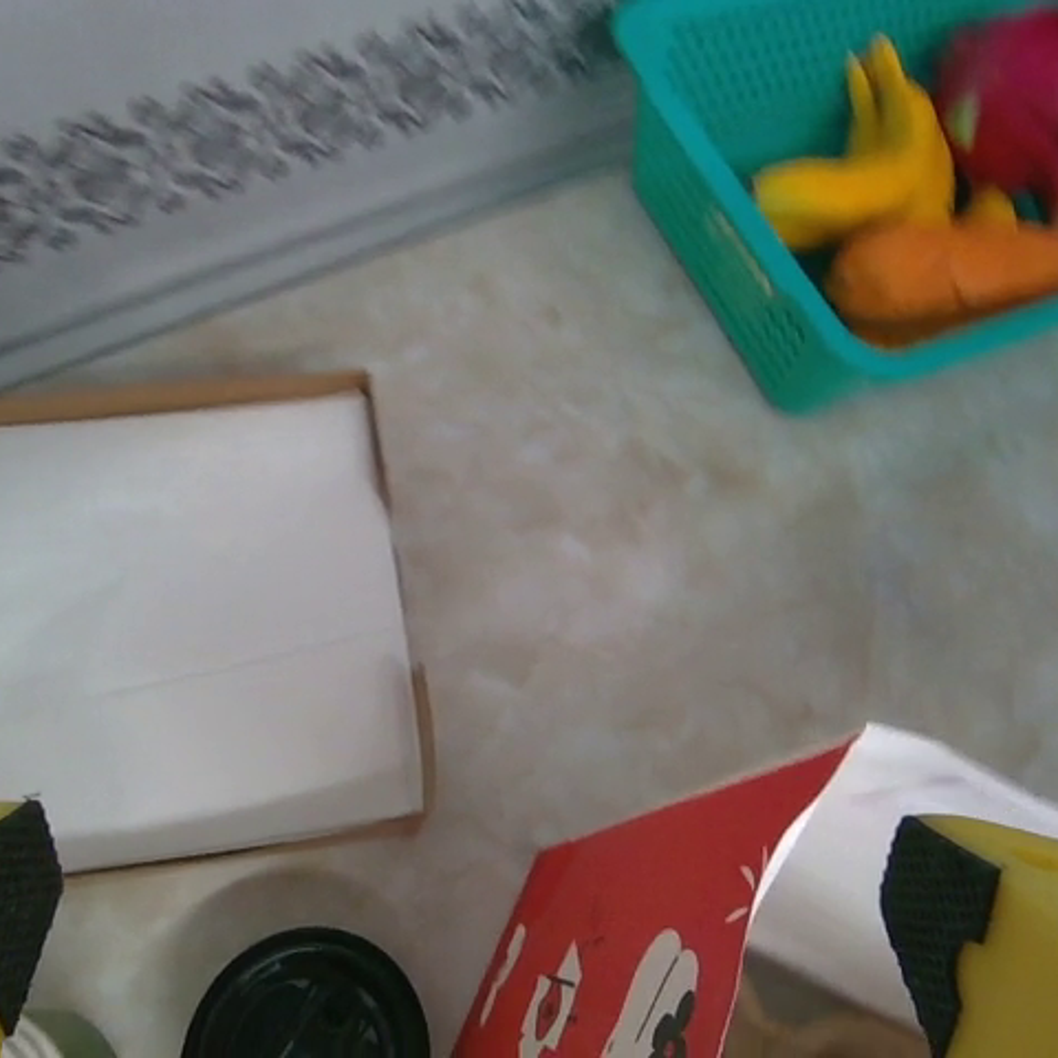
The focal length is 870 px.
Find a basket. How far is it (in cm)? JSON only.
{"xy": [739, 78], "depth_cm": 53.5}
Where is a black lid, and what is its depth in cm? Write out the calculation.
Pixel: (309, 992)
Opposite edges: (206, 992), (413, 992)
Apparent size = 413 − 206 = 207 px
True size ≈ 7.7 cm
Depth = focal length × true size / apparent size = 870 × 7.7 / 207 = 32.4 cm
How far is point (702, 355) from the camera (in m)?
0.508
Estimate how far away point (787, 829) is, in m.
0.163
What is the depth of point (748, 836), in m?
0.179
